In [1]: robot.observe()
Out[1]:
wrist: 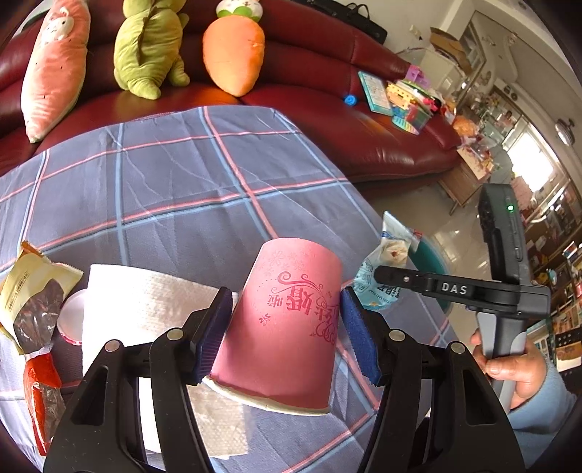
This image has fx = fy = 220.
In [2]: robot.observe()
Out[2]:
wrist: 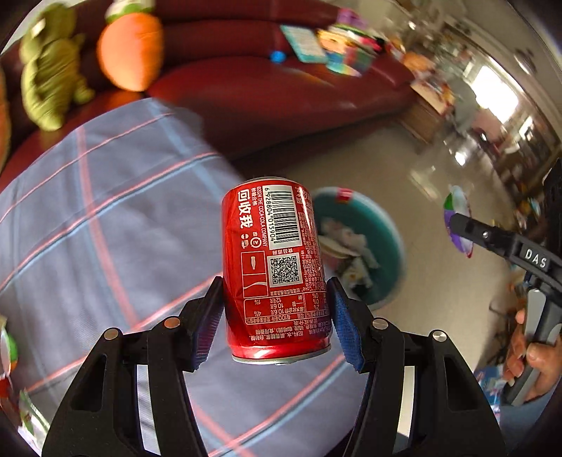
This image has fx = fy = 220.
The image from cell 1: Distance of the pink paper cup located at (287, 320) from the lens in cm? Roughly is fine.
9 cm
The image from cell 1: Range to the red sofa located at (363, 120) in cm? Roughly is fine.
84 cm
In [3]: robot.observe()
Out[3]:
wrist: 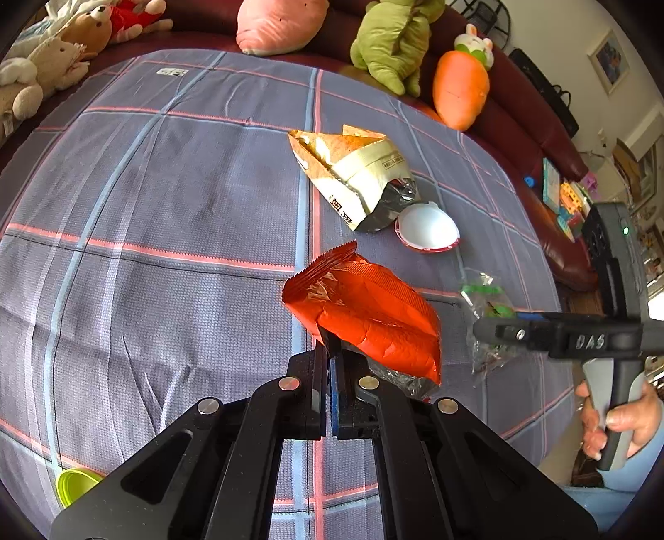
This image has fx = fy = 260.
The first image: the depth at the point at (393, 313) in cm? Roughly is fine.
26 cm
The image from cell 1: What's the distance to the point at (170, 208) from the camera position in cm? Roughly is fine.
24 cm
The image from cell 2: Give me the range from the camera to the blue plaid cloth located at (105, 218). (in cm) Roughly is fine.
21 cm
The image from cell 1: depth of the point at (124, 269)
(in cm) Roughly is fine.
14 cm
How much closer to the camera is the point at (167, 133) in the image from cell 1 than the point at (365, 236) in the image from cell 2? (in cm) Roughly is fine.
9 cm
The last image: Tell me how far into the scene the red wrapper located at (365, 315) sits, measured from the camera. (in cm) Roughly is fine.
11 cm
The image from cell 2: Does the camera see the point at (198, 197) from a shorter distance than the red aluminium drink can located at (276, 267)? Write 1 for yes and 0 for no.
0
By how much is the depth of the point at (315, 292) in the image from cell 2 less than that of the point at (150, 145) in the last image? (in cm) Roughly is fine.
7 cm
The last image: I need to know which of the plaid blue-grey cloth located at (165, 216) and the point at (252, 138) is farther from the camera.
the point at (252, 138)
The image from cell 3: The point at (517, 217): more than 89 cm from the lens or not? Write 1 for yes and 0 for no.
0
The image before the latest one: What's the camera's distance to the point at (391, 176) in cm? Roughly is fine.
121 cm
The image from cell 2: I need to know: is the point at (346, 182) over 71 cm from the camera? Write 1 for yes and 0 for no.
1
